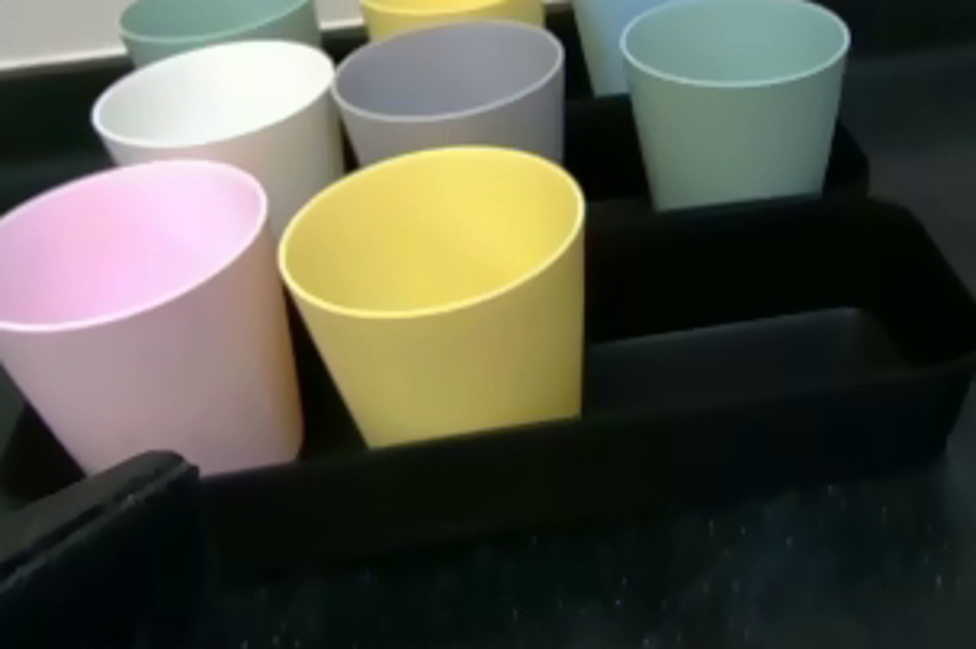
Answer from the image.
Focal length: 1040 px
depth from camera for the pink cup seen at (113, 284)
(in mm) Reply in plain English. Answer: Maybe 283 mm.
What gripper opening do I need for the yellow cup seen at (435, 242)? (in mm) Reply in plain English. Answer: I'd estimate 64 mm.
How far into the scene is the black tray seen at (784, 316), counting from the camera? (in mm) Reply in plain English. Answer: I'd estimate 352 mm.
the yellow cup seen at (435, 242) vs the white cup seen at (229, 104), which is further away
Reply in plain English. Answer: The white cup, by depth.
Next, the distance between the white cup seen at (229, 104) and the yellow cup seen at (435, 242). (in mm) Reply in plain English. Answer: Roughly 118 mm in a straight line.
